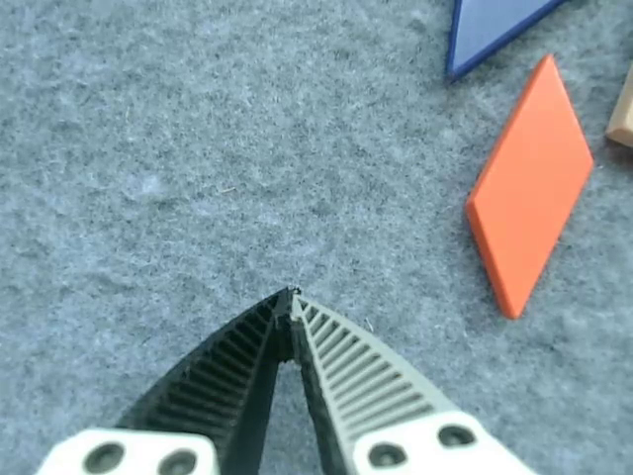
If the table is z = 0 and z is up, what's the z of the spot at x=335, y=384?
4 cm.
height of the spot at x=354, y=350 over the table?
3 cm.
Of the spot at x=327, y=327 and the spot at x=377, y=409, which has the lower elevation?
The spot at x=327, y=327.
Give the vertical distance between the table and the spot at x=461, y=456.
6 cm.
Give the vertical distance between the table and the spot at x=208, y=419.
5 cm.
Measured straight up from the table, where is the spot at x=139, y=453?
6 cm.
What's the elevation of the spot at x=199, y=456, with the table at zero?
6 cm.
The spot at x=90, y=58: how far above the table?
0 cm.
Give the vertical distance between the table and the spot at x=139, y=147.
0 cm.
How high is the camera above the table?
13 cm.
